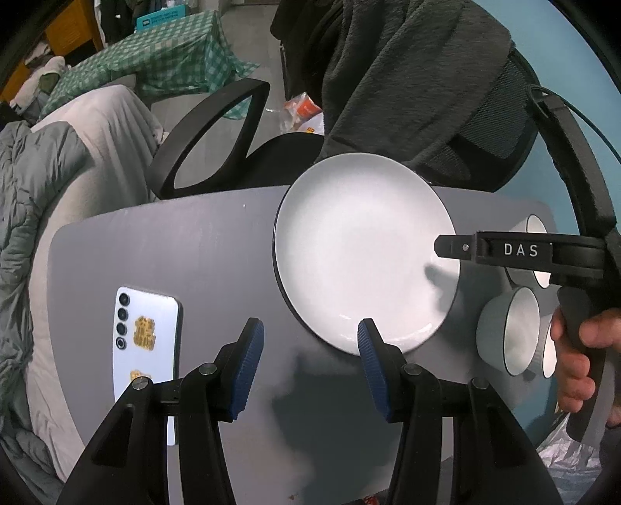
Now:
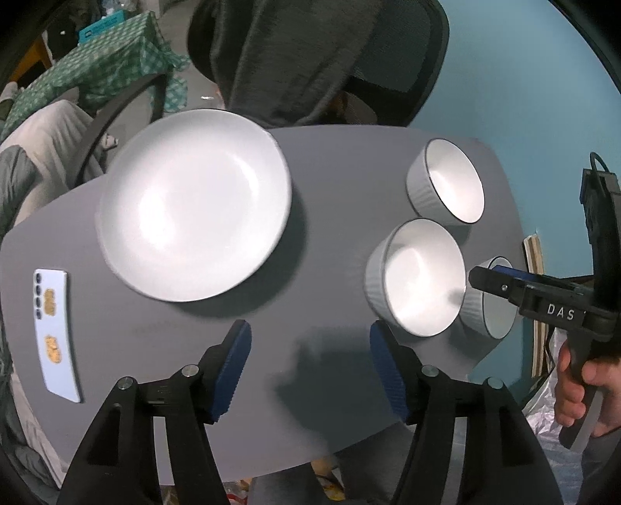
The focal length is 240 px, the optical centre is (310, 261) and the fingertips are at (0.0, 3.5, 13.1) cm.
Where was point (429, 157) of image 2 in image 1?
[528, 232]
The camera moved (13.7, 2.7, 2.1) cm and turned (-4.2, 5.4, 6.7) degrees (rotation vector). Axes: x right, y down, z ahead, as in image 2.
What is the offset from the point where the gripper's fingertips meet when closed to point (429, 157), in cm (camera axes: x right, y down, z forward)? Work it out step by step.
Same point in image 1: (528, 232)
Lens distortion: too large to triangulate
Depth ≈ 26.0 cm
Right of the camera ≈ 15.2 cm
Down from the camera ≈ -13.3 cm
Offset = (right, down, depth) − fingertips = (15.2, -13.3, 26.0) − (0.0, 3.5, 13.1) = (15.2, -16.8, 12.9) cm
Between the fingers? no
